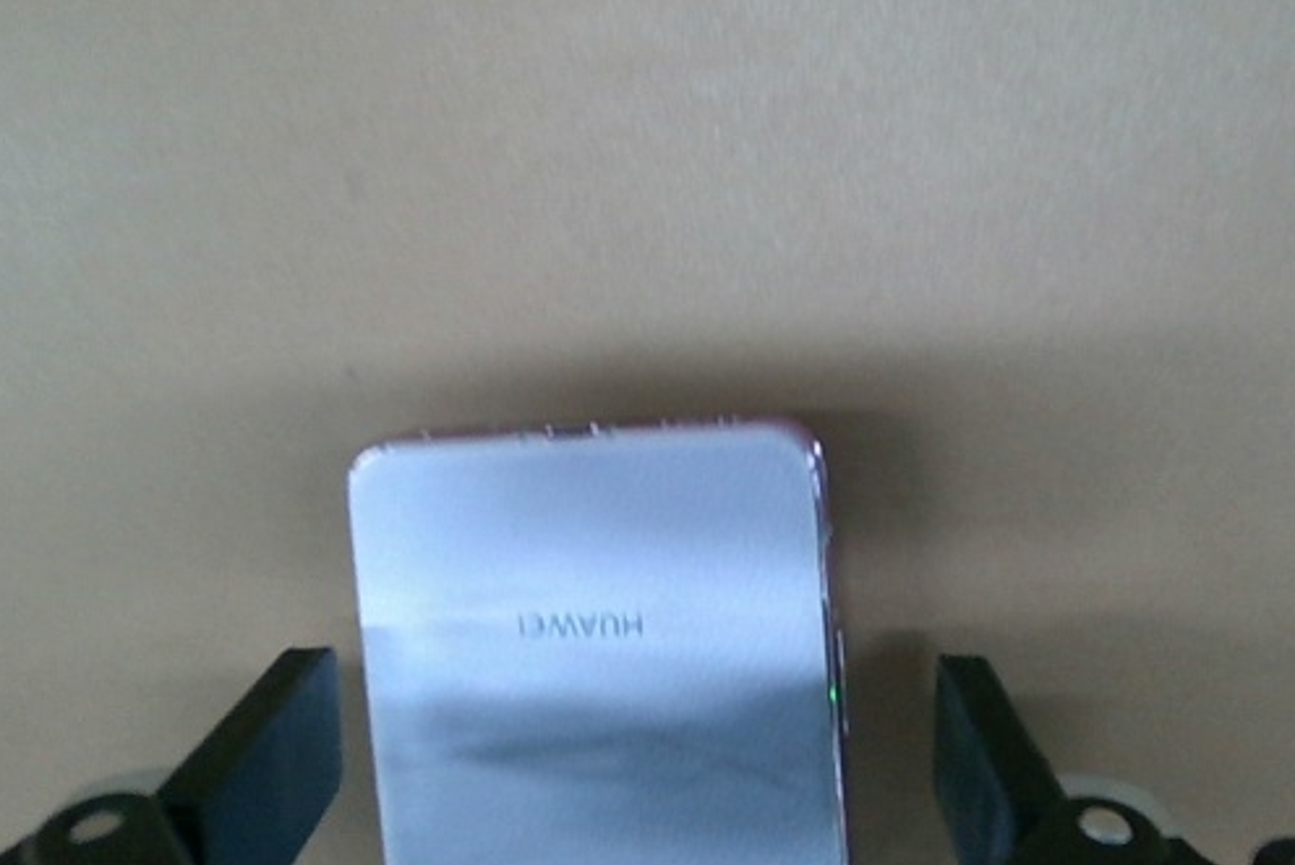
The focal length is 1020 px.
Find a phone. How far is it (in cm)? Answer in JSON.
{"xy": [599, 615], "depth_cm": 15.1}
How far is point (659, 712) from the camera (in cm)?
15.0
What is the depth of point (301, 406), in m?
0.169
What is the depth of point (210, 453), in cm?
17.1
